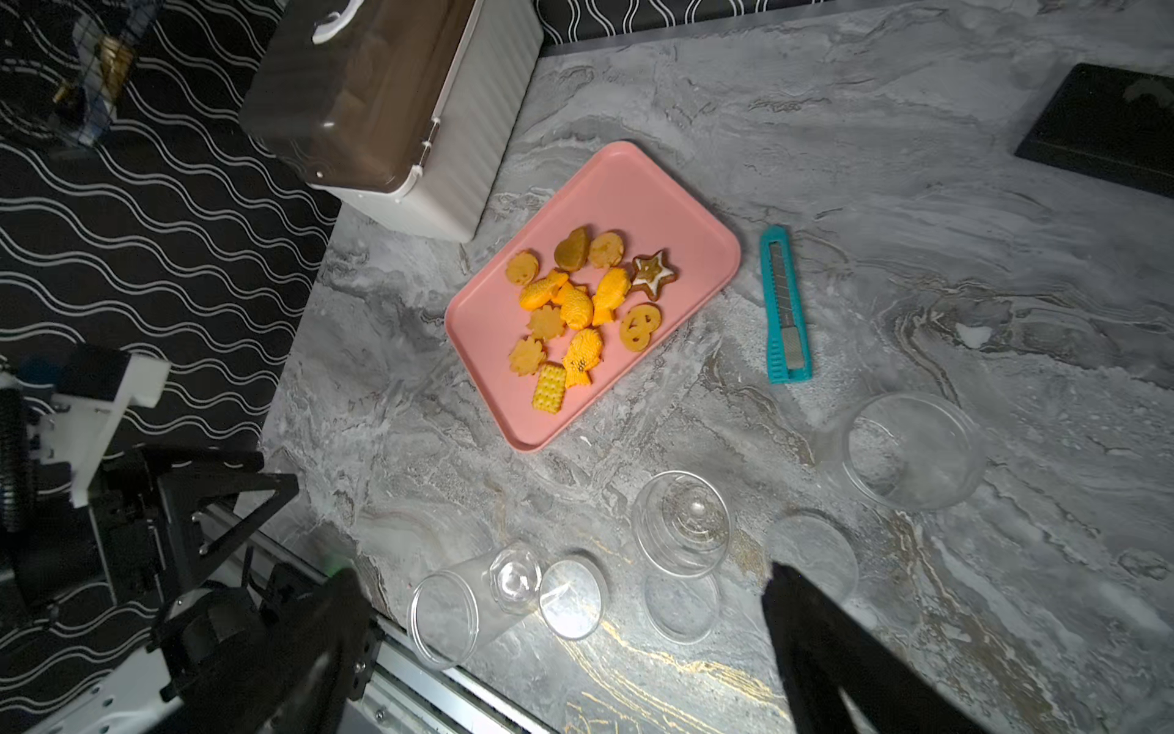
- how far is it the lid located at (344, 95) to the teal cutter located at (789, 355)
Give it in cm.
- approximately 44.9 centimeters
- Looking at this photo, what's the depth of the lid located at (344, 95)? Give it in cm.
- approximately 36.8 centimeters
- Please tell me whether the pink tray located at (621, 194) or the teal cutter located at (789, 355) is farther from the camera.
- the pink tray
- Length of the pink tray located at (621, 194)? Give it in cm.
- approximately 31.0 centimeters
